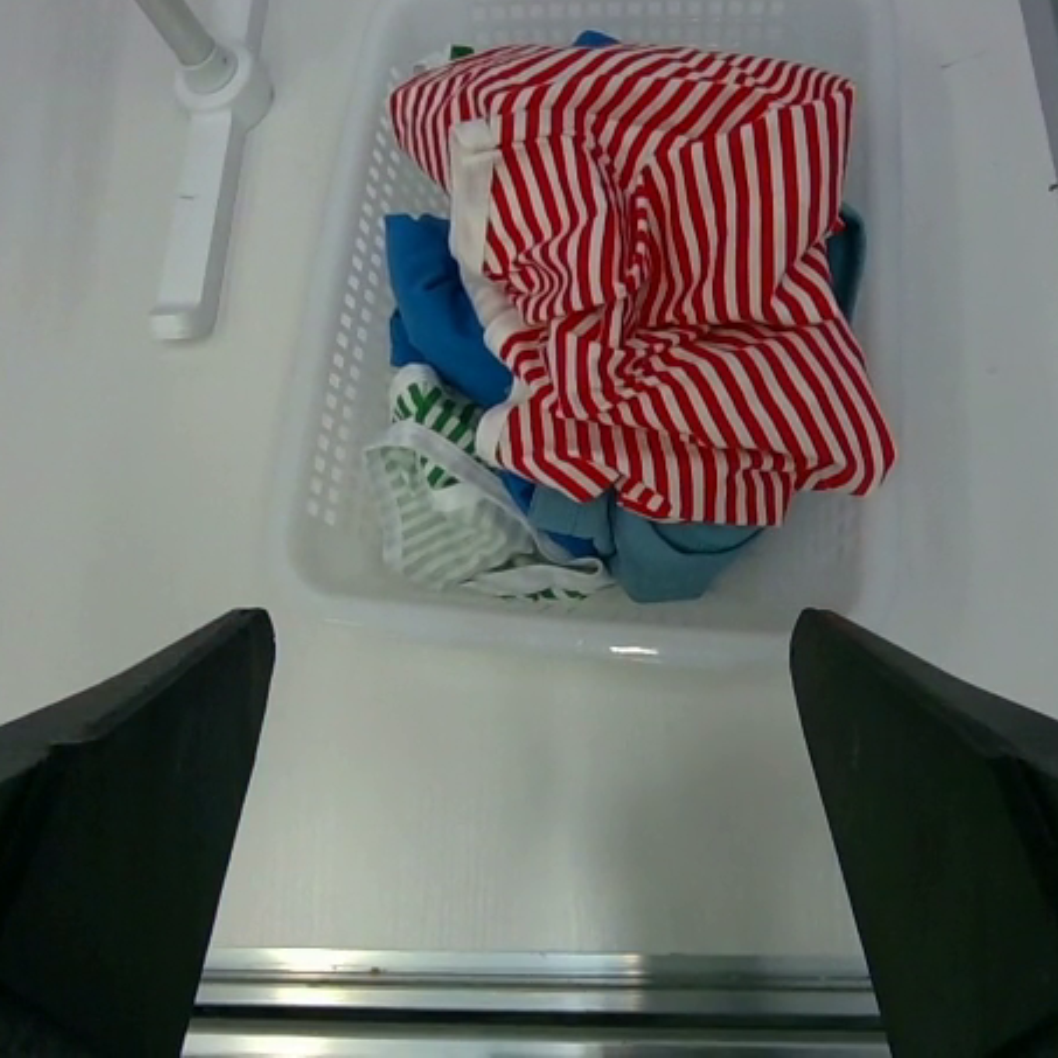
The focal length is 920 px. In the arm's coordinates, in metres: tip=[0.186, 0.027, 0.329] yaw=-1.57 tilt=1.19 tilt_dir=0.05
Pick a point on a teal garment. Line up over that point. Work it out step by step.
Teal garment: pixel (662, 561)
Spot straight below the gripper: (630, 746)
Offset right in the picture: about 0.021 m
Offset up in the picture: about 0.074 m
Picture right, in the arm's axes = (cos(yaw), sin(yaw)) = (cos(-1.57), sin(-1.57)) = (0.001, -1.000)
Picture up, in the arm's axes = (-sin(yaw), cos(yaw)) = (1.000, 0.001)
Move = offset right * picture right + offset up * picture up = 0.021 * (0.001, -1.000) + 0.074 * (1.000, 0.001) = (0.074, -0.021) m
Target = tip + move = (0.186, 0.027) + (0.074, -0.021) = (0.260, 0.006) m
Length of the move = sqrt(0.074^2 + (-0.021)^2) = 0.077 m
Lined up already (within 0.02 m)? 0.077 >= 0.02, so no
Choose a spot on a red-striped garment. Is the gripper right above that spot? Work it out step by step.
Red-striped garment: pixel (648, 192)
Spot straight below the gripper: (630, 746)
Offset right in the picture: about 0.024 m
Offset up in the picture: about 0.192 m
Picture right, in the arm's axes = (cos(yaw), sin(yaw)) = (cos(-1.57), sin(-1.57)) = (0.001, -1.000)
Picture up, in the arm's axes = (-sin(yaw), cos(yaw)) = (1.000, 0.001)
Move = offset right * picture right + offset up * picture up = 0.024 * (0.001, -1.000) + 0.192 * (1.000, 0.001) = (0.192, -0.024) m
Target = tip + move = (0.186, 0.027) + (0.192, -0.024) = (0.378, 0.003) m
Length of the move = sqrt(0.192^2 + (-0.024)^2) = 0.193 m
Lined up (within 0.02 m)? 0.193 >= 0.02, so no
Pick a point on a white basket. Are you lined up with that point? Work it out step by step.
White basket: pixel (806, 12)
Spot straight below the gripper: (630, 746)
Offset right in the picture: about 0.106 m
Offset up in the picture: about 0.340 m
Picture right, in the arm's axes = (cos(yaw), sin(yaw)) = (cos(-1.57), sin(-1.57)) = (0.001, -1.000)
Picture up, in the arm's axes = (-sin(yaw), cos(yaw)) = (1.000, 0.001)
Move = offset right * picture right + offset up * picture up = 0.106 * (0.001, -1.000) + 0.340 * (1.000, 0.001) = (0.340, -0.106) m
Target = tip + move = (0.186, 0.027) + (0.340, -0.106) = (0.526, -0.079) m
Length of the move = sqrt(0.340^2 + (-0.106)^2) = 0.356 m
Lined up (within 0.02 m)? 0.356 >= 0.02, so no
